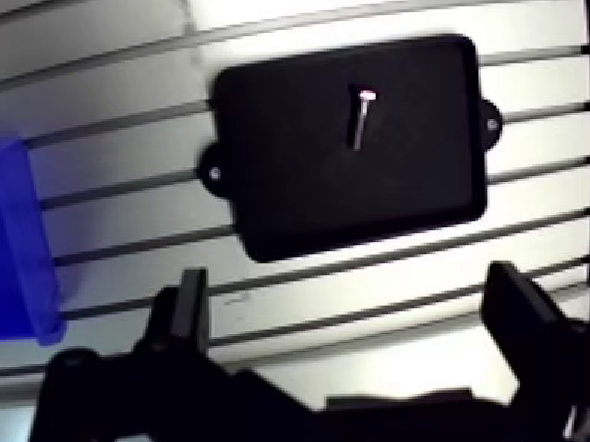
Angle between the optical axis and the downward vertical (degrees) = 22
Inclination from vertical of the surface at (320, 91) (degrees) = 89
